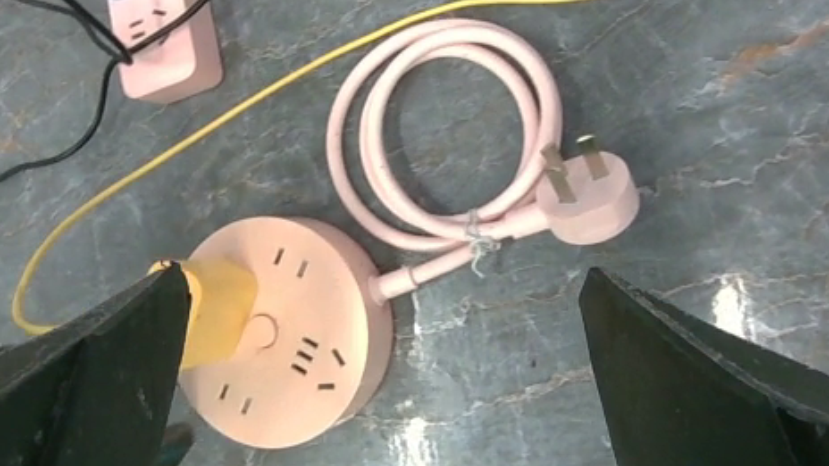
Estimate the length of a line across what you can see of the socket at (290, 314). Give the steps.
Actual span ≈ 9.7 cm
Endpoints: (279, 447), (299, 219)
Span in the image = sqrt((299 - 279)^2 + (447 - 219)^2) = 229 px
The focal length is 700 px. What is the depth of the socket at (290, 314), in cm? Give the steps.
Depth = focal length * actual span / span in the image = 700 * 9.7 / 229 = 29.7 cm
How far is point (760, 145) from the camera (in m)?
0.266
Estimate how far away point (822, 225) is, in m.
0.257
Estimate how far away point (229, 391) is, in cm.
30.8
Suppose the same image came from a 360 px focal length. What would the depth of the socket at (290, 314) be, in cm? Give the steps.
Depth = focal length * actual span / span in the image = 360 * 9.7 / 229 = 15.2 cm
